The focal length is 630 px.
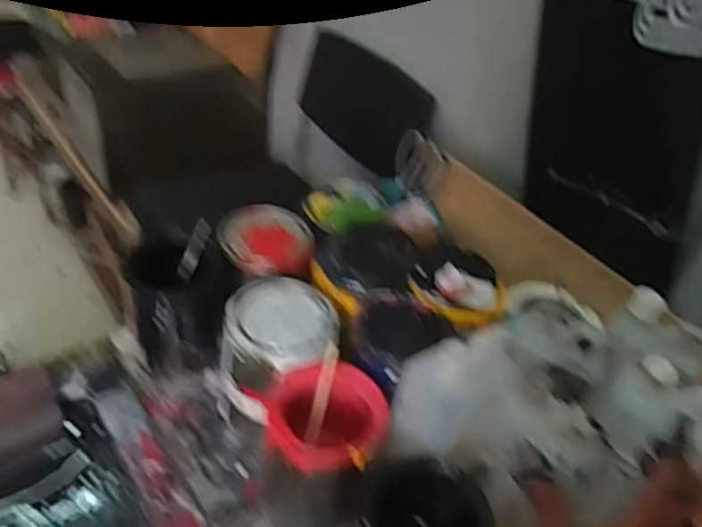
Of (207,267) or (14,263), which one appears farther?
(14,263)

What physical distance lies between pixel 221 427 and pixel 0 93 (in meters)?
1.658

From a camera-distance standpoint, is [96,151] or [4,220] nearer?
[96,151]

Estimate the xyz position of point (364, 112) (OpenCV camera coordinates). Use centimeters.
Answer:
(2.3, -25.6, 106.5)

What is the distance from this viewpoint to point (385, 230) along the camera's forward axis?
71.3 centimetres

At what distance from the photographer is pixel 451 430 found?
20.50 inches

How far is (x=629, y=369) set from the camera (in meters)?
0.549

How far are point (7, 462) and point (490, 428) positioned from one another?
45.5 cm

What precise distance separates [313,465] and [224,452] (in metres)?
0.173

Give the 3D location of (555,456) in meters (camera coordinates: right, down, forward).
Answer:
(0.158, 0.150, 0.487)

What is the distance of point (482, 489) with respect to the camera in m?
0.519

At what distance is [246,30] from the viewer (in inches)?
46.60

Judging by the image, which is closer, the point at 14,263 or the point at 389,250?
the point at 389,250

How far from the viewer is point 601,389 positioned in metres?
0.562

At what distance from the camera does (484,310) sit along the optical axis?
2.224ft

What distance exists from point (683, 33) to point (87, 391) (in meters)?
0.686

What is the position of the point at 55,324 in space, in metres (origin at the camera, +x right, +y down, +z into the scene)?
(-0.855, 0.177, 1.825)

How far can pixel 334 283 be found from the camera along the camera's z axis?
0.678 meters

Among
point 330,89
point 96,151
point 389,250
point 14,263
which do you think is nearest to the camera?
point 389,250

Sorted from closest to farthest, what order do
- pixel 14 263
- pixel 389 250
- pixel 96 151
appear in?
pixel 389 250 < pixel 96 151 < pixel 14 263

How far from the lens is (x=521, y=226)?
75.2 centimetres

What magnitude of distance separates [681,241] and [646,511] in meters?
0.385

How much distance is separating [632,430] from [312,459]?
27.2 centimetres
